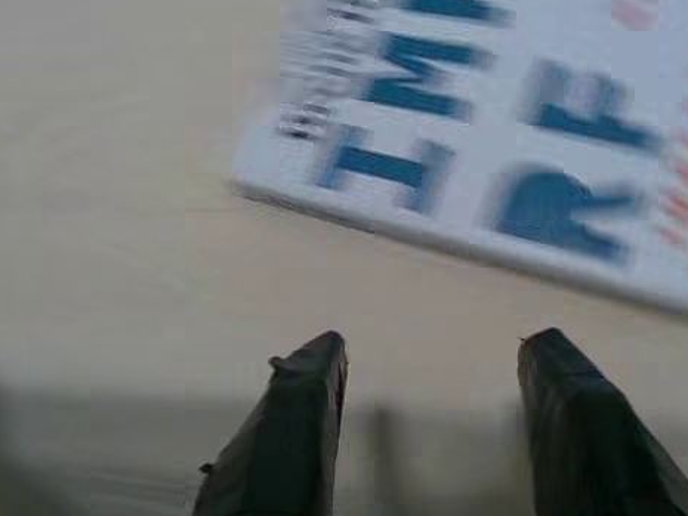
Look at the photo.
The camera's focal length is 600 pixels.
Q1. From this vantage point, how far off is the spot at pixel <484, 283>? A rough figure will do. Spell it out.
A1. Seventeen centimetres.

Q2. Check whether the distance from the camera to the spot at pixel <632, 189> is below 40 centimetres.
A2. Yes.

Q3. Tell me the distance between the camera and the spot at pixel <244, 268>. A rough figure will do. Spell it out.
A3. Nineteen centimetres.

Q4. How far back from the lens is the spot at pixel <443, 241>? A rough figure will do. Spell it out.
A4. Eighteen centimetres.

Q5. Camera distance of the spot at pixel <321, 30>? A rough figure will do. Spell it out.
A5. Twenty-two centimetres.

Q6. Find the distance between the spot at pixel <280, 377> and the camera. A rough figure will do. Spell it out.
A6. Nine centimetres.

